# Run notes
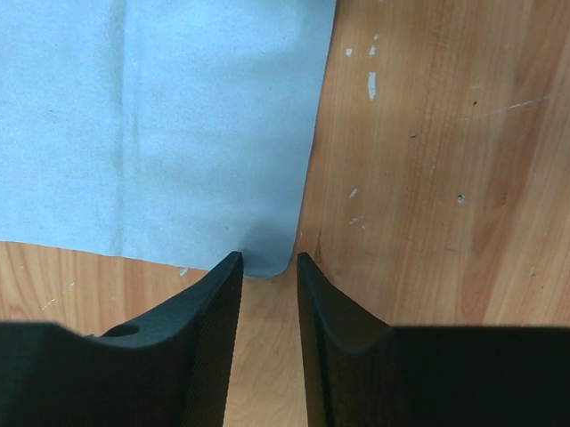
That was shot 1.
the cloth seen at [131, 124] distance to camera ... 5.3 inches
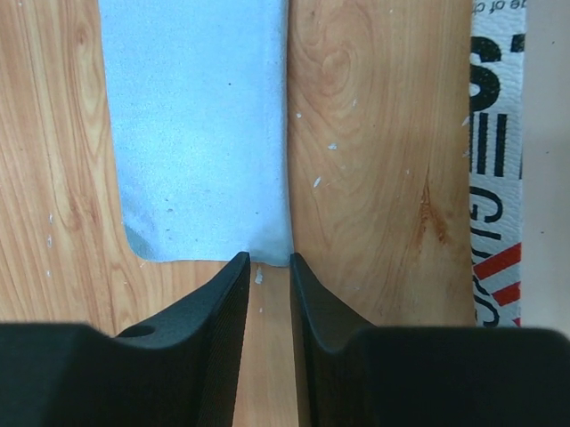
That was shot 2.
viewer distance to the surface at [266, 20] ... 4.9 inches
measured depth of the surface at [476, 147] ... 3.5 inches
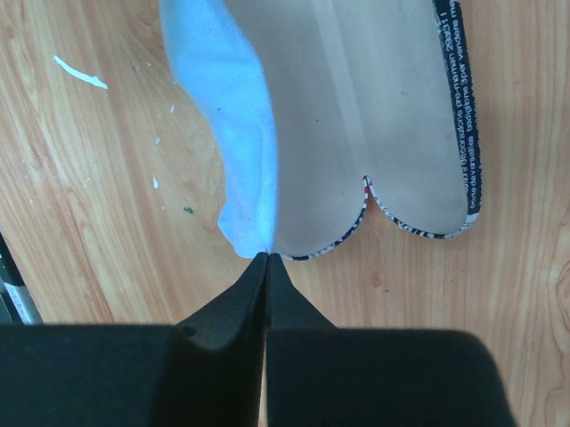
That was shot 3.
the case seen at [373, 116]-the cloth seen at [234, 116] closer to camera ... the cloth
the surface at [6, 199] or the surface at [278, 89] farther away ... the surface at [6, 199]
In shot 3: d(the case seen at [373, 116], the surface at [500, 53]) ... 2.3 inches
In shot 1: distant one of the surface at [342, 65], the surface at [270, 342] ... the surface at [270, 342]
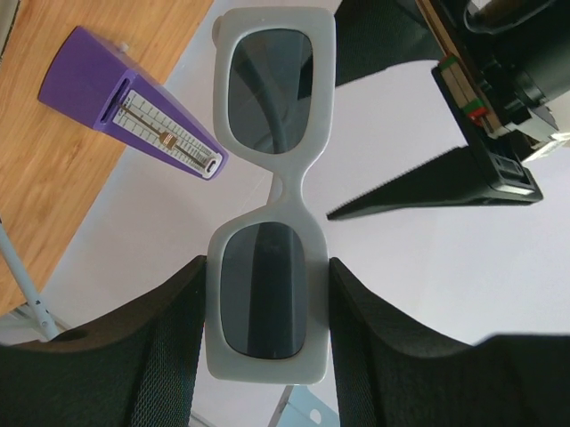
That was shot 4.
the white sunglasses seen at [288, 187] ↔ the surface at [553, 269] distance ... 29.5 inches
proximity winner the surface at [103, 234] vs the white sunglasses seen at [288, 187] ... the white sunglasses seen at [288, 187]
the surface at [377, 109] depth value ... 26.8 inches
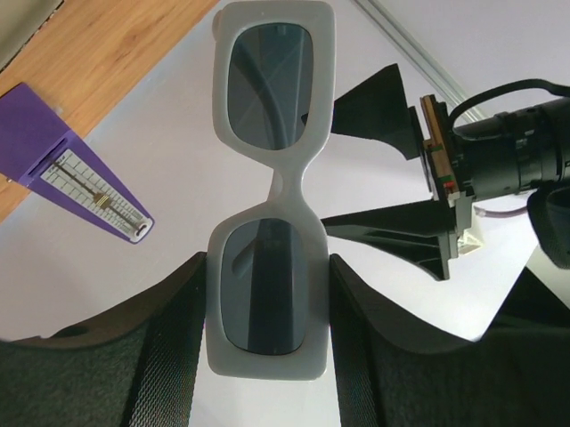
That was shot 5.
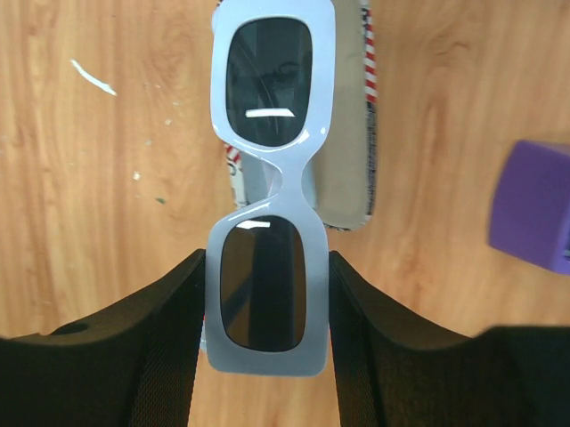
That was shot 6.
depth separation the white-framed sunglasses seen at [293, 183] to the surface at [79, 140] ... 5.4 inches
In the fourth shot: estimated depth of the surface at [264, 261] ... 5.4 inches
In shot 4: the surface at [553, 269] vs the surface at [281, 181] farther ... the surface at [553, 269]
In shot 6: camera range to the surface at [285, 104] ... 5.4 inches
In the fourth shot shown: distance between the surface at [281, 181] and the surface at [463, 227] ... 25.0 inches
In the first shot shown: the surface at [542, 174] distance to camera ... 5.5 inches
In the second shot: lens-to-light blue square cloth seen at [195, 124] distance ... 5.5 inches
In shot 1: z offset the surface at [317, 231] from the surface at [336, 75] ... 0.8 inches
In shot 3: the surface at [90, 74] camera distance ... 8.2 inches
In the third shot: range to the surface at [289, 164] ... 7.5 inches
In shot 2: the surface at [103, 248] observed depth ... 6.5 inches
